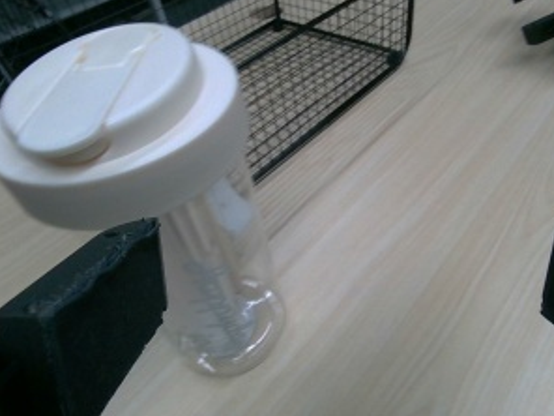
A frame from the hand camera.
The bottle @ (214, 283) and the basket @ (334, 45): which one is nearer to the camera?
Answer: the bottle
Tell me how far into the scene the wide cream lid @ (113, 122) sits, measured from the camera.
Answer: ~4.6 in
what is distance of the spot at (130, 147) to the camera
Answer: ~4.7 in
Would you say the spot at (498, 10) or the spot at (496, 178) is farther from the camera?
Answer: the spot at (498, 10)
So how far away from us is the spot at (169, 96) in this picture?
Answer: ~4.9 in
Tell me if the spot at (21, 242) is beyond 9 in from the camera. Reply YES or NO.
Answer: YES
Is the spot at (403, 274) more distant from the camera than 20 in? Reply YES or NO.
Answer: NO
